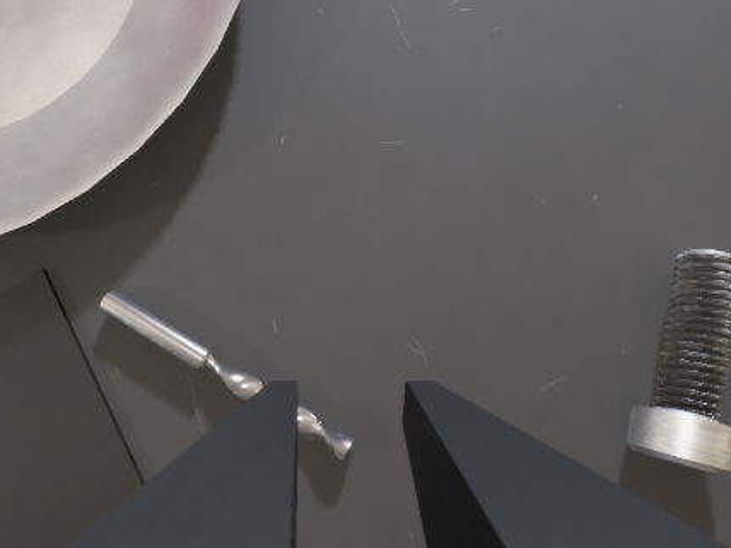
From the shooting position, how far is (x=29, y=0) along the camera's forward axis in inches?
8.23

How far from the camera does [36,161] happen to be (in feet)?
0.601

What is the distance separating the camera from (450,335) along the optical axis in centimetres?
17.4

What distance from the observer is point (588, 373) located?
0.169 m

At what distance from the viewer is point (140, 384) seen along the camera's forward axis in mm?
176

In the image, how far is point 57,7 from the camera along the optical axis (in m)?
0.207

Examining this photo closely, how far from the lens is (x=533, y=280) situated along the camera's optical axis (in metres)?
0.176

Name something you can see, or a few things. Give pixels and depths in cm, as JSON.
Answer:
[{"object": "bolt", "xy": [694, 369], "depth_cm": 14.9}]

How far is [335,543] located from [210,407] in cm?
6.0

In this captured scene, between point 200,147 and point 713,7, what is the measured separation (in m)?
0.186

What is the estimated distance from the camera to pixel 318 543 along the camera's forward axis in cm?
16.3

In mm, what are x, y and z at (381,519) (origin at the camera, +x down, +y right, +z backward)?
(77, 4, -163)

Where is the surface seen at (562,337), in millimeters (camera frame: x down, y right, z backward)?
(20, 62, -171)
